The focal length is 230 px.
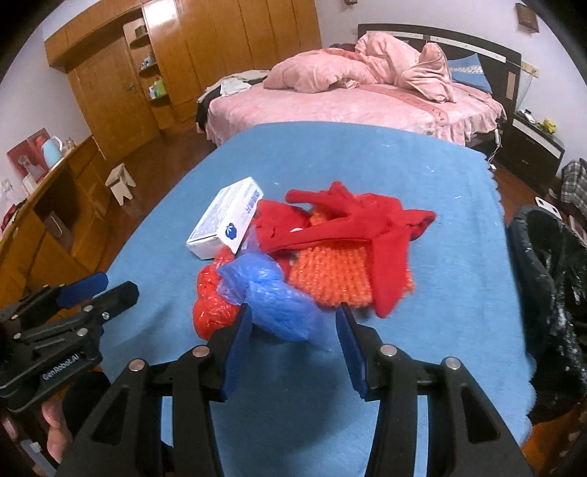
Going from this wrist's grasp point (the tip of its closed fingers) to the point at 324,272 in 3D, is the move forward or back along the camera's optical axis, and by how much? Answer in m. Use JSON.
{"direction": "forward", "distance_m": 0.033}

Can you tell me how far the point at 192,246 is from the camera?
23.5cm

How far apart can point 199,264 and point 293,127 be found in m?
0.40

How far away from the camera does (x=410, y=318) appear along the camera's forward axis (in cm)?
17.6

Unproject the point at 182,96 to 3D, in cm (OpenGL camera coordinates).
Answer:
(-141.1, 195.6, -212.0)

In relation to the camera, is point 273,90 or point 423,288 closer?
point 423,288

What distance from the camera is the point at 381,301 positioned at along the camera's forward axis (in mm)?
148

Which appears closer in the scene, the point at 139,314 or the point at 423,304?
the point at 423,304

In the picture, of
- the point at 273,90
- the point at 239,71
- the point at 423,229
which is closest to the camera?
the point at 423,229

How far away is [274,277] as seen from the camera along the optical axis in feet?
0.48

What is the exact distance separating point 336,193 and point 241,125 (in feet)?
2.63

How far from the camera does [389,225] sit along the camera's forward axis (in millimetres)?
182

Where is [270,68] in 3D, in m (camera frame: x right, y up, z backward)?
(-0.329, 2.556, -2.396)

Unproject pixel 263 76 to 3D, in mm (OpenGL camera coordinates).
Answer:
(-244, 1398, -1402)

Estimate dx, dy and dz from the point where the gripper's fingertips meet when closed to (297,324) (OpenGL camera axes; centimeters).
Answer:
(0.1, -1.1, -1.1)

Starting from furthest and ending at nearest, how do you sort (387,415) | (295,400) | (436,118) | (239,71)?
(239,71) > (436,118) > (295,400) > (387,415)

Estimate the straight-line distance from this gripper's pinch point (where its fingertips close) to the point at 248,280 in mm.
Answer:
39

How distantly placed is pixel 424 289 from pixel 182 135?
3.07m

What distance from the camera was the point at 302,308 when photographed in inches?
5.57

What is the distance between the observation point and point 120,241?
1.18m

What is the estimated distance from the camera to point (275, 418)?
0.14 meters

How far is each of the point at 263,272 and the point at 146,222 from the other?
1.039ft

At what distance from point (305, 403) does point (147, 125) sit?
3831mm

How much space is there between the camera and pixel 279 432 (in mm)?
134

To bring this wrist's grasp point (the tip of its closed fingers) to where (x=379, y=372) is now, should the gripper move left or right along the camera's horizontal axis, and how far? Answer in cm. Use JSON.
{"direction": "right", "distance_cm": 2.9}

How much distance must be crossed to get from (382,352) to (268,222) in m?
0.17

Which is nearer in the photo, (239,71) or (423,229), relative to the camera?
(423,229)
